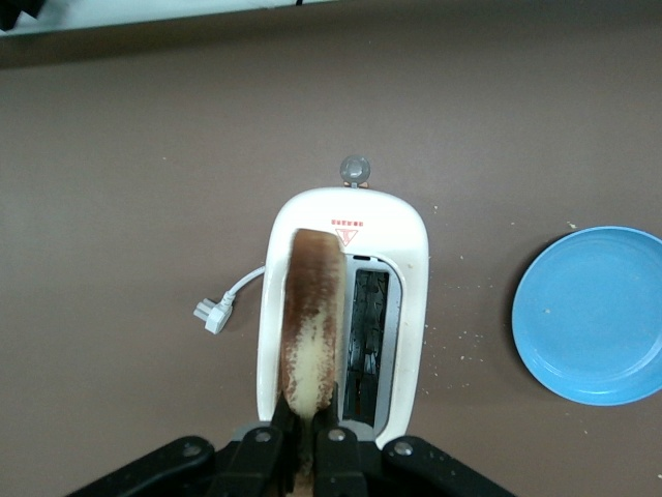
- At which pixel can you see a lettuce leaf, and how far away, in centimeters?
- I don't see any lettuce leaf in this image.
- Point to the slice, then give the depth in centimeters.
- (311, 322), 14 centimeters
